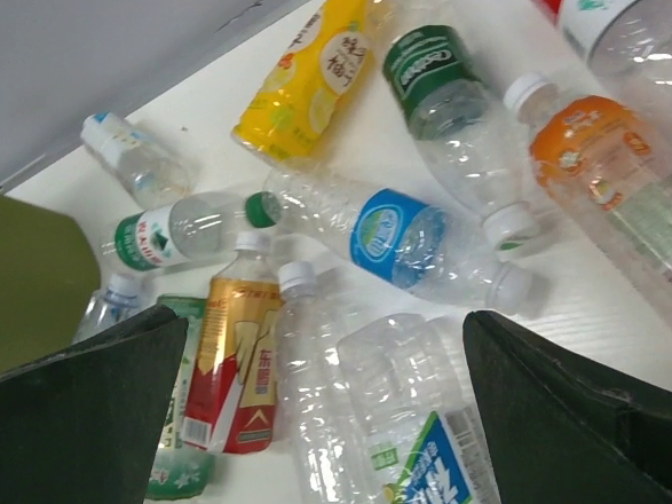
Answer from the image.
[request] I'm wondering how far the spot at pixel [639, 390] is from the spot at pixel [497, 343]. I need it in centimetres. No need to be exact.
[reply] 4
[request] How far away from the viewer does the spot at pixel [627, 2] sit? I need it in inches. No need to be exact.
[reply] 11
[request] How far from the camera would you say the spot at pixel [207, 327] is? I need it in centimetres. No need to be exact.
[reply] 41
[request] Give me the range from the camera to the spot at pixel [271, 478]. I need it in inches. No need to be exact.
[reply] 17
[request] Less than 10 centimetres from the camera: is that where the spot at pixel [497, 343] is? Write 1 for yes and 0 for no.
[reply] 0
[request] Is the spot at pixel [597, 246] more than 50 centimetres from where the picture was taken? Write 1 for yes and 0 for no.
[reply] 0
